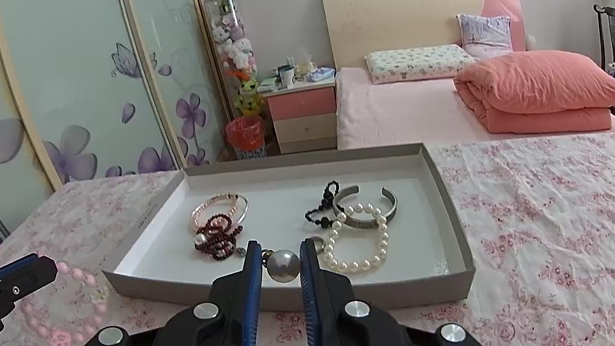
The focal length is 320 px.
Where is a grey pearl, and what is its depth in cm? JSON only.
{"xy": [283, 266], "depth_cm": 11.9}
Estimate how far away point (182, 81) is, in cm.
182.8
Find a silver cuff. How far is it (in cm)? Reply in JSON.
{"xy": [345, 193], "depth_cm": 33.9}
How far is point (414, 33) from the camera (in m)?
1.85
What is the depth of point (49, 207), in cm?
51.8
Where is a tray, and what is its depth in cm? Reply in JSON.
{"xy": [155, 264], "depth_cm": 31.2}
